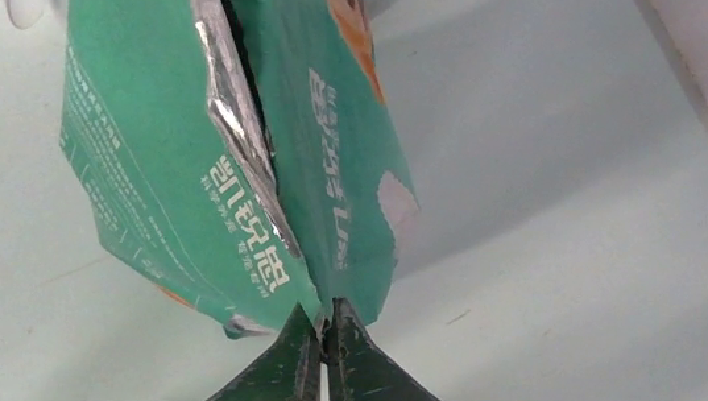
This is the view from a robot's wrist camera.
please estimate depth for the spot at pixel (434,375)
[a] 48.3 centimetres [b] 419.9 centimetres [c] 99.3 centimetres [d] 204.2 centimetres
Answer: a
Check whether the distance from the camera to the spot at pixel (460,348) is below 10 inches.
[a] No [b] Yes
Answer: a
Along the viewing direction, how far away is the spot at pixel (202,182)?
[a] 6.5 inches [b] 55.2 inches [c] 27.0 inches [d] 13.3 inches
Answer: a
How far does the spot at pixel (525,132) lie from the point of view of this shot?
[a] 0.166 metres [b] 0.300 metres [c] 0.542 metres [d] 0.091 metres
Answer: c
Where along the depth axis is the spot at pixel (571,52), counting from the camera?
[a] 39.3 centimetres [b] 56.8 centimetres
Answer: b
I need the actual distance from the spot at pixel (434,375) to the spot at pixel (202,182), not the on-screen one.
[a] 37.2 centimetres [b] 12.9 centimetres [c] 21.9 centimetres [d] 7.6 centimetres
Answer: a
